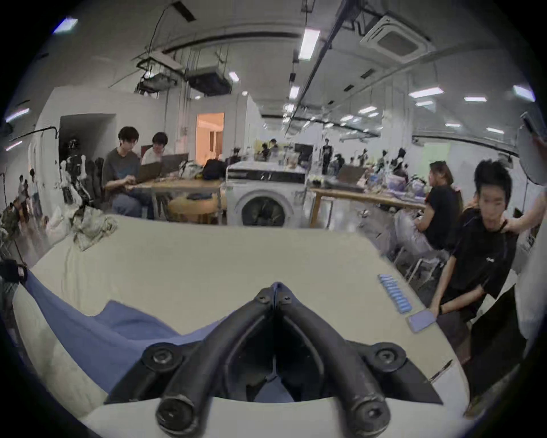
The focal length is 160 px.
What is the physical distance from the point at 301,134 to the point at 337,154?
1.951 m

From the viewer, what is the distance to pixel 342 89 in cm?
559.0

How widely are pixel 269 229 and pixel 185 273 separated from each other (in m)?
0.504

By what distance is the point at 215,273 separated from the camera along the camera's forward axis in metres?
0.535

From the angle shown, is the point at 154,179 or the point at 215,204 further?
the point at 215,204

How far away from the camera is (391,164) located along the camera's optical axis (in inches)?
120.25

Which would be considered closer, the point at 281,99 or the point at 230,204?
the point at 230,204

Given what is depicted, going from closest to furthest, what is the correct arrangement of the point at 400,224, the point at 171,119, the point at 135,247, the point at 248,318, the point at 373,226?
1. the point at 248,318
2. the point at 135,247
3. the point at 400,224
4. the point at 373,226
5. the point at 171,119

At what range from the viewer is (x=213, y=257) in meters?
0.619

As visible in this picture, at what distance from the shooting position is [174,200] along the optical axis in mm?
1679

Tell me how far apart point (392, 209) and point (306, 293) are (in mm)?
3755

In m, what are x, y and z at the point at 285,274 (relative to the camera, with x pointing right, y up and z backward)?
(0.044, -0.199, -0.567)

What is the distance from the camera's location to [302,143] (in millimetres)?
6800

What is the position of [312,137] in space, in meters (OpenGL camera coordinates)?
(1.772, 3.753, -6.691)

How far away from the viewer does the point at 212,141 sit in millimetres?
5285

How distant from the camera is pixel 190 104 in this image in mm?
4533

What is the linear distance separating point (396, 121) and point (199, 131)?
718.9 centimetres

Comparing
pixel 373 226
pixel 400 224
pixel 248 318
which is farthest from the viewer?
pixel 373 226

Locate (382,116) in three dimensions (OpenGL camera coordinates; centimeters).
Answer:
(408.4, 384.7, -437.7)

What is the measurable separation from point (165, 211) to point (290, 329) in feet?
6.341

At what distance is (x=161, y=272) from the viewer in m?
0.486

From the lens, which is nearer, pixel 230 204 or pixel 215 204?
pixel 230 204

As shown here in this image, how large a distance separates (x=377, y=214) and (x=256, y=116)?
19.910 ft
